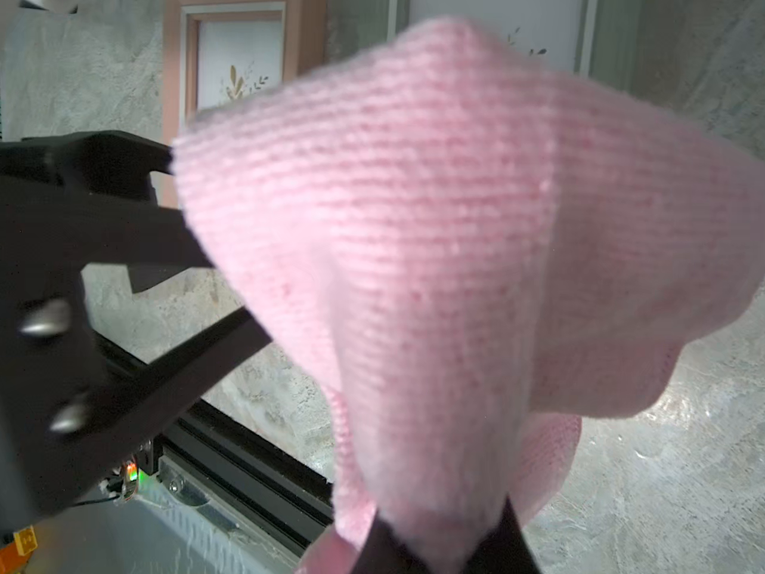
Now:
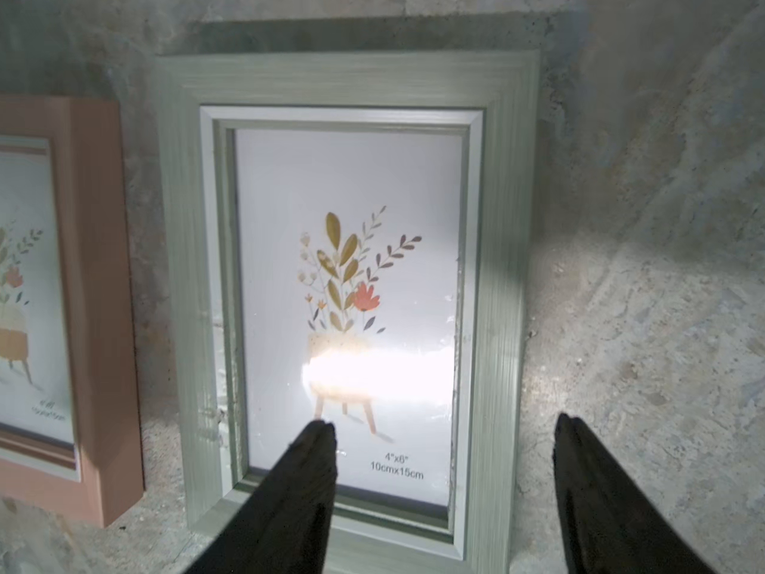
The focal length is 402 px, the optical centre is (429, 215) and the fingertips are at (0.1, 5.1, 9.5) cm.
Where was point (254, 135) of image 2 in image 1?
out of view
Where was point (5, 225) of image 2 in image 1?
[243, 75]
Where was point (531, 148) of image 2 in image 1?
out of view
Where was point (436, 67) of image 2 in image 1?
out of view
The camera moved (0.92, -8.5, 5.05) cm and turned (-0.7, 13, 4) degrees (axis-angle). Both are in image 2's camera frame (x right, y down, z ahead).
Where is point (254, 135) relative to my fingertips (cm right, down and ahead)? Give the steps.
In image 1: out of view, so can't triangulate
Estimated depth ≈ 15.1 cm
Right of the camera ≈ -6.6 cm
Down from the camera ≈ -2.8 cm
Offset = (right, down, depth) - fingertips = (-6.6, -2.8, 15.1) - (0.1, 5.1, 9.5) = (-6.7, -7.9, 5.6) cm
Between the fingers? no
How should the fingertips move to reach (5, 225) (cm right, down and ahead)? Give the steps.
In image 1: (243, 75)
Lens distortion: small, but non-square pixels can throw off triangulation
Estimated depth ≈ 18.3 cm
Right of the camera ≈ -19.5 cm
Down from the camera ≈ 0.4 cm
Offset = (right, down, depth) - fingertips = (-19.5, 0.4, 18.3) - (0.1, 5.1, 9.5) = (-19.6, -4.7, 8.8) cm
Between the fingers? no
